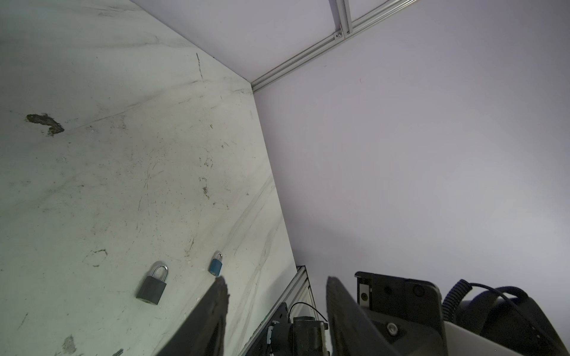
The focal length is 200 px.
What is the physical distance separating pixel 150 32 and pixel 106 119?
0.23m

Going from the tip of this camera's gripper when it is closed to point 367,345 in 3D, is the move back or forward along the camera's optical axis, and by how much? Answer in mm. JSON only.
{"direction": "back", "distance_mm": 34}

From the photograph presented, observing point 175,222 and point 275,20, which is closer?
point 175,222

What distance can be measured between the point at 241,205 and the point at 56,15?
1.468ft

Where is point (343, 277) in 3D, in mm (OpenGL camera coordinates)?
(235, -354, -744)

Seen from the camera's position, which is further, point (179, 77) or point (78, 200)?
point (179, 77)

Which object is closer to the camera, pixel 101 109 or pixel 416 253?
pixel 101 109

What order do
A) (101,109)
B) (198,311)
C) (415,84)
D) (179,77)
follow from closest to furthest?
(198,311) < (101,109) < (179,77) < (415,84)

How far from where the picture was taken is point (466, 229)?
1.917 ft

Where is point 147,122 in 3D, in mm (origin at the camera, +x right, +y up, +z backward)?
(-244, 90, -369)

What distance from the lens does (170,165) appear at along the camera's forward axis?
39.0 cm

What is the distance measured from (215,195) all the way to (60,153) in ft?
0.86

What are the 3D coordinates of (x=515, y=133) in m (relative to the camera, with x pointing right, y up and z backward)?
(0.625, 0.105, -0.530)

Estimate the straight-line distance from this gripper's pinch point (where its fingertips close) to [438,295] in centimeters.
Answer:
13.0

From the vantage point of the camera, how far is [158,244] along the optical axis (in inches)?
13.03

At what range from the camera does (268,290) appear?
0.56 metres

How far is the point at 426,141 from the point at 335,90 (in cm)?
33.2

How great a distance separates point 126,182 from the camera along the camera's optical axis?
313mm

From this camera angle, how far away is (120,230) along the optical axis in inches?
11.41

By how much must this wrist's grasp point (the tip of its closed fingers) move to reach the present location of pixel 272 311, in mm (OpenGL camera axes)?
(-21, -298, -455)

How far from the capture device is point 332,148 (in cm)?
73.7

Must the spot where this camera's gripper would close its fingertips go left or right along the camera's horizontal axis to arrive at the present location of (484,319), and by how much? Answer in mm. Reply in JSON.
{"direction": "right", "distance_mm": 181}

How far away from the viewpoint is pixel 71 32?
29.9 centimetres

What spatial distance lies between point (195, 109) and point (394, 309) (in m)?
0.51

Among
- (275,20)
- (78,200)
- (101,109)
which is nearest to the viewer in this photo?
(78,200)

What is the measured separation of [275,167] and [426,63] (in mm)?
594

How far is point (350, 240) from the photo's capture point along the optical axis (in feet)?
2.38
